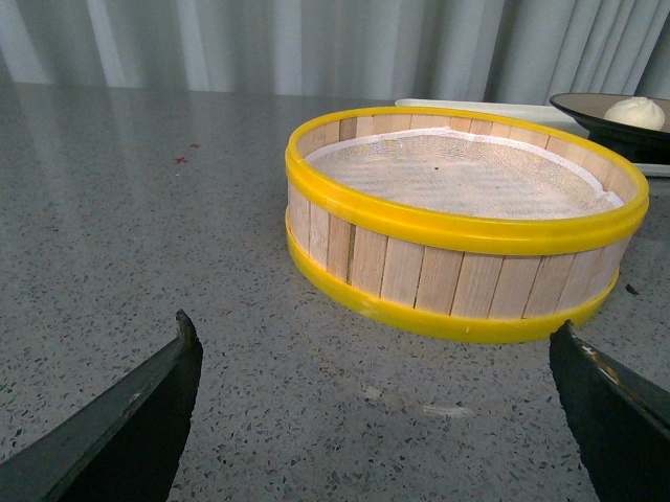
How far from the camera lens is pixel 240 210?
0.32 meters

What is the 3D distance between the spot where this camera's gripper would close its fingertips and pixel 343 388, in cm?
8.5

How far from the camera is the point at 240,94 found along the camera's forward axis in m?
0.72

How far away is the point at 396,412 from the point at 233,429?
0.211ft

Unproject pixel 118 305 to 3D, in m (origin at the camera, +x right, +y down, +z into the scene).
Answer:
(-0.114, 0.026, 0.219)

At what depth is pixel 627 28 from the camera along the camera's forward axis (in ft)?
2.09

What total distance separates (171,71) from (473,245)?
2.316ft

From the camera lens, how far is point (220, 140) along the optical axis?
47.4 cm

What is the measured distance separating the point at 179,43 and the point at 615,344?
731mm

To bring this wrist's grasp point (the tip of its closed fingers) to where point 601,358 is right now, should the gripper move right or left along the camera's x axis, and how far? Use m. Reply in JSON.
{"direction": "right", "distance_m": 0.047}

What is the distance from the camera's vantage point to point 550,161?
0.32 metres

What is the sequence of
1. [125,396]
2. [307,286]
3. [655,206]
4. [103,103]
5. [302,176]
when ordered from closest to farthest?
[125,396] < [302,176] < [307,286] < [655,206] < [103,103]

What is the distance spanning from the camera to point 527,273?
187 millimetres

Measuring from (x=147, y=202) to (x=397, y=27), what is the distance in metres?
0.52

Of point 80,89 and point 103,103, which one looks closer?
point 103,103

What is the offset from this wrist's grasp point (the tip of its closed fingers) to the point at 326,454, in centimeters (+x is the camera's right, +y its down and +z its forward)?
(-1.2, 5.1, 5.0)

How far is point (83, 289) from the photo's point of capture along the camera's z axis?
231mm

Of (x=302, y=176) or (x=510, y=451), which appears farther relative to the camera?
(x=302, y=176)

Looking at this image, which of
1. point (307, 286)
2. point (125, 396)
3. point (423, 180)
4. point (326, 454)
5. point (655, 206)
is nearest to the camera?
point (125, 396)

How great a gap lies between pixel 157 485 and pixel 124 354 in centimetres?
12.6

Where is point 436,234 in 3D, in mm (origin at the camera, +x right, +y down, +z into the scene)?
(44, -10, 180)

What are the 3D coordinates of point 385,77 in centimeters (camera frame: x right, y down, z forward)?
(8.7, -30.3, 70.3)

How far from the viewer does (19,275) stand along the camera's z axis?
23.9cm

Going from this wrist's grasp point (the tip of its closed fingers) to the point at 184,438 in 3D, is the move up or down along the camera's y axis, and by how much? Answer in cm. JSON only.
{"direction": "down", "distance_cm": 1.8}

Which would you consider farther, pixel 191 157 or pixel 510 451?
pixel 191 157

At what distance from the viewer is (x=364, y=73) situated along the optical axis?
28.28 inches
